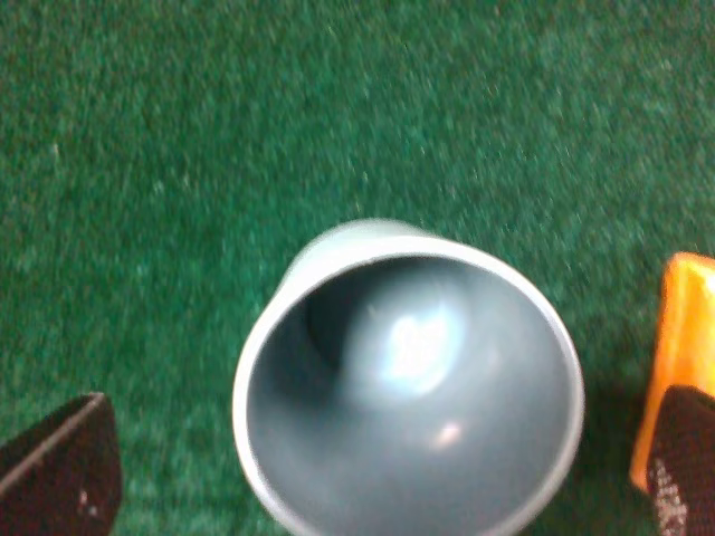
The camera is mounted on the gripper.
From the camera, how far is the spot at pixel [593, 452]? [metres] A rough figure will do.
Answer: About 0.26 metres.
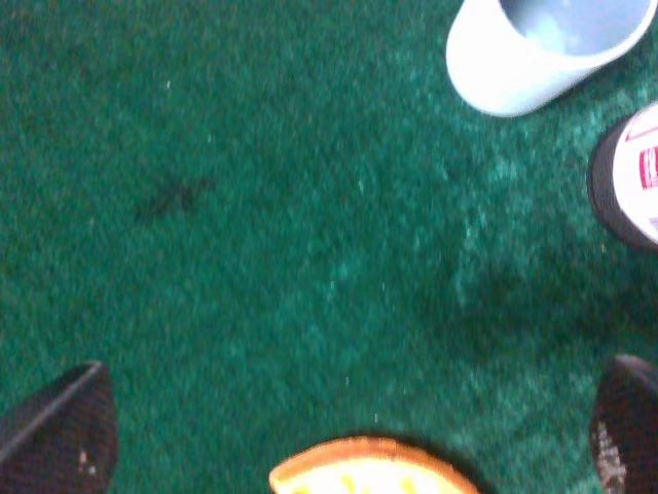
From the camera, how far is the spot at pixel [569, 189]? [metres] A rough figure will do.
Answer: About 0.36 metres.
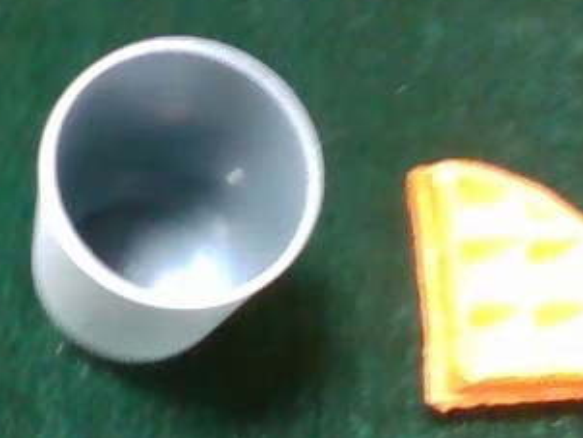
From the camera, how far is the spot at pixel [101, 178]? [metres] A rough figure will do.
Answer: About 0.37 metres.
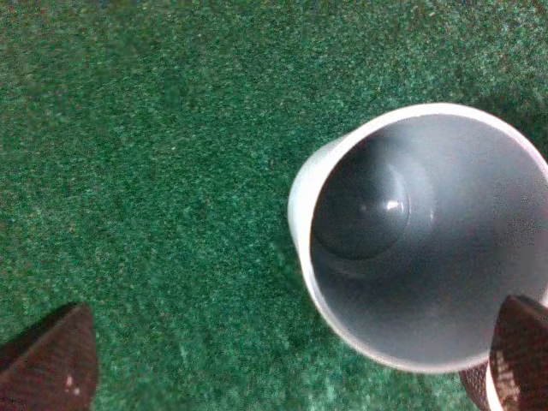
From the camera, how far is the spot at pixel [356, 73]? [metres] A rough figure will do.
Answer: About 0.24 metres.
